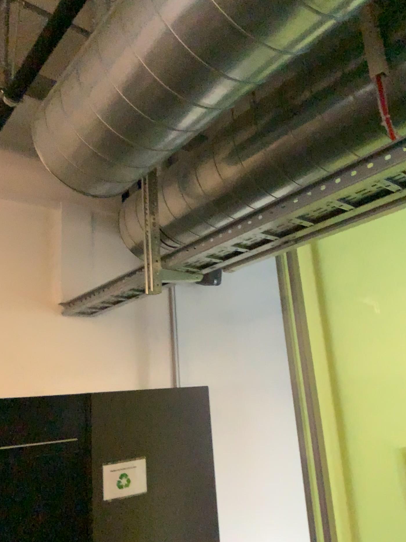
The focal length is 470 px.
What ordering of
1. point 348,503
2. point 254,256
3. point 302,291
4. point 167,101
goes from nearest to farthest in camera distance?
point 167,101
point 254,256
point 348,503
point 302,291

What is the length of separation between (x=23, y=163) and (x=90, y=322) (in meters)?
1.02

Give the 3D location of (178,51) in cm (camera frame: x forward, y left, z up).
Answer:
(103, 6, 49)

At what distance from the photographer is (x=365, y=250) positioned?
2.00 m

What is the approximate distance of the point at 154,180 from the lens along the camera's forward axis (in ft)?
6.73

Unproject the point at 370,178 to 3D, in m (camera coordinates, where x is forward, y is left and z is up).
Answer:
(1.23, -0.44, 0.25)

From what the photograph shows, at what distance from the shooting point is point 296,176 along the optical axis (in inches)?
63.4

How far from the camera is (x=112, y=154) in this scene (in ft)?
4.53

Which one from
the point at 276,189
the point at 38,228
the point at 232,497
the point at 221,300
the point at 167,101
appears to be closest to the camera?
the point at 167,101

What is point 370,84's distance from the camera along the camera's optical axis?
1319 millimetres

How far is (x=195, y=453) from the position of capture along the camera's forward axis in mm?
2313

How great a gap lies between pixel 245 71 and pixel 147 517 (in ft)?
6.11

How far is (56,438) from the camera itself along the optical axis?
1.91 m

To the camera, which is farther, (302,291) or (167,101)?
(302,291)

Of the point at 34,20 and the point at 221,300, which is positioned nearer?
the point at 34,20

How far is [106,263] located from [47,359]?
0.67m

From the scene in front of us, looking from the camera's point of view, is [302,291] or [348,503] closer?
[348,503]

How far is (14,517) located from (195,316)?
1781mm

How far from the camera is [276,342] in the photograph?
374 centimetres

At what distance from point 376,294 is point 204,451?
3.78 feet

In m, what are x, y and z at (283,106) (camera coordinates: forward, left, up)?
(1.58, -0.27, 0.56)

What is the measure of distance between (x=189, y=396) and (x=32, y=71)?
5.32 ft

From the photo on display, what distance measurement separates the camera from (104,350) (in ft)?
9.15
